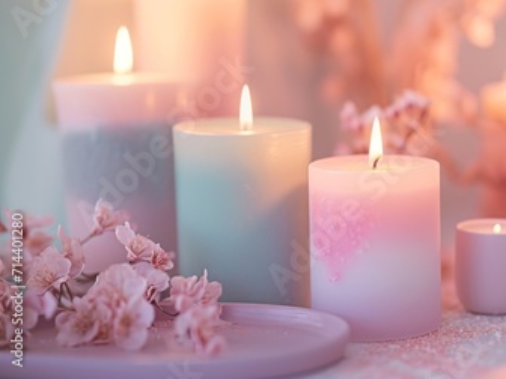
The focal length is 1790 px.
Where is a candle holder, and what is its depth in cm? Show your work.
Pixel: (496, 265)
Edges: (494, 218), (497, 313)
Size in pixels = √((497 - 494)² + (313 - 218)²) = 95 px
Actual size ≈ 5.4 cm
Distance from the camera = focal length · actual size / size in pixels = 1790 · 5.4 / 95 = 101.7 cm
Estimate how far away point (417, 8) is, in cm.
125.6
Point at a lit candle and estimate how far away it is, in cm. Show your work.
Pixel: (119, 151)
Edges: (119, 30), (122, 259)
Size in pixels = √((122 - 119)² + (259 - 30)²) = 229 px
Actual size ≈ 13.4 cm
Distance from the camera = focal length · actual size / size in pixels = 1790 · 13.4 / 229 = 104.7 cm
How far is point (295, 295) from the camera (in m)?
1.020
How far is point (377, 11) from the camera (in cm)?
132.4
